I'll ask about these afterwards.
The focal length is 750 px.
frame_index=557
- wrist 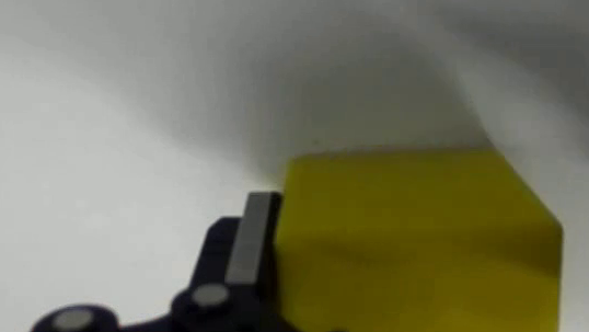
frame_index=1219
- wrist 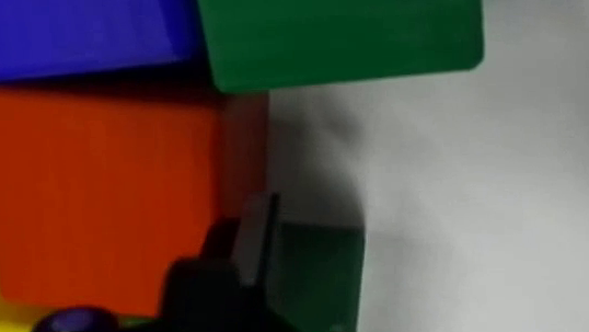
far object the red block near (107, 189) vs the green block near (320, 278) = the green block
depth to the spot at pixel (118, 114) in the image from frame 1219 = 6 inches
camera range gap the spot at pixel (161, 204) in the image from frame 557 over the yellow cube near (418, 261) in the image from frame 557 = 2 inches
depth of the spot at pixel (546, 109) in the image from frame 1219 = 7 inches
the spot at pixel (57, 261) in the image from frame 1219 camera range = 6 inches
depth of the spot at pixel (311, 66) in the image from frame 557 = 7 inches
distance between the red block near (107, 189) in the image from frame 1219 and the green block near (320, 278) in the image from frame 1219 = 2 inches
